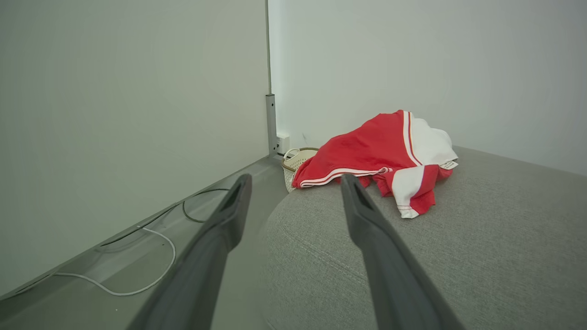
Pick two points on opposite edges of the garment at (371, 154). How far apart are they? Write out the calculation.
True size ≈ 19.3 cm
Endpoints: (326, 142), (447, 176)
Apparent size = sqrt((447 - 326)^2 + (176 - 142)^2) = 126 px
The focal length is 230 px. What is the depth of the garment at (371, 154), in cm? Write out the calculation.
Depth = focal length * true size / apparent size = 230 * 19.3 / 126 = 35.2 cm
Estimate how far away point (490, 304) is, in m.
0.206
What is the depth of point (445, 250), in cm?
25.5
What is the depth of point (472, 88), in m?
0.594
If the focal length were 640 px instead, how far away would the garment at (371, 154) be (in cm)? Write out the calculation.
Depth = focal length * true size / apparent size = 640 * 19.3 / 126 = 98.0 cm
